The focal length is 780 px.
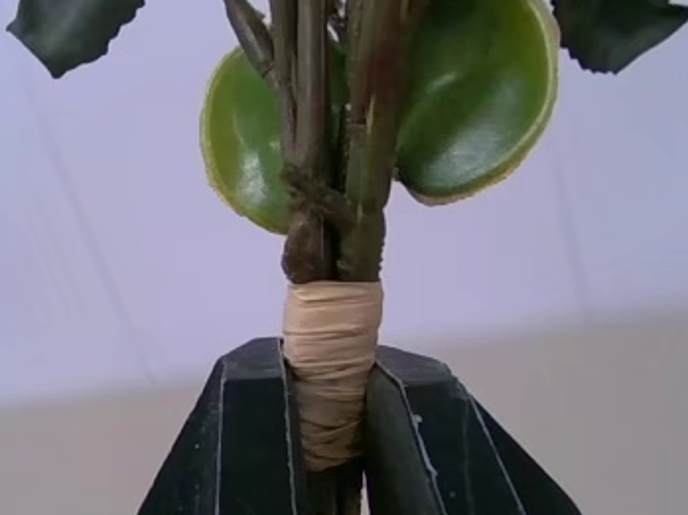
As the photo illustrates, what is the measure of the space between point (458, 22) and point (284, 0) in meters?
0.022

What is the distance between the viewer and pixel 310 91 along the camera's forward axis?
0.094 metres

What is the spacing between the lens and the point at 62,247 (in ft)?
2.293

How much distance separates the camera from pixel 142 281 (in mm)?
691

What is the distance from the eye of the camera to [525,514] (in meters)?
0.067

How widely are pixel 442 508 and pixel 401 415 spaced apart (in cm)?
1.4

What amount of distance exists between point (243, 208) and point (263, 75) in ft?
0.059

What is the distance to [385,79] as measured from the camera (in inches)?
3.62

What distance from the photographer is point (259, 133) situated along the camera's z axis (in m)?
0.106

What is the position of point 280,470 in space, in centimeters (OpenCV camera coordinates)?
(-0.6, 1.9, 6.7)

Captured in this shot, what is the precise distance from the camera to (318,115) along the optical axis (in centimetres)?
9.4

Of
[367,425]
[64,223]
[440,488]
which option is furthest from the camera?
[64,223]

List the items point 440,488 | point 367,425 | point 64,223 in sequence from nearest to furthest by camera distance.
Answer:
point 440,488, point 367,425, point 64,223

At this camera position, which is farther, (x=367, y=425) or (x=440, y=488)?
(x=367, y=425)

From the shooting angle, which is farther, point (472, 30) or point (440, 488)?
point (472, 30)

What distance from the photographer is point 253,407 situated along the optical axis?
76mm

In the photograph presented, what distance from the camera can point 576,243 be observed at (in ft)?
1.902

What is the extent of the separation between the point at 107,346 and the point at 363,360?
67.9cm

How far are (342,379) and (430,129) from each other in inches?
1.34

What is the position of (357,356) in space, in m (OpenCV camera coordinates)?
(0.002, 0.011, 0.090)

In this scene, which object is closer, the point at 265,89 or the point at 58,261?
the point at 265,89

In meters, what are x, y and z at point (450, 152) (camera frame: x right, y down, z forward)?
(0.013, -0.013, 0.100)
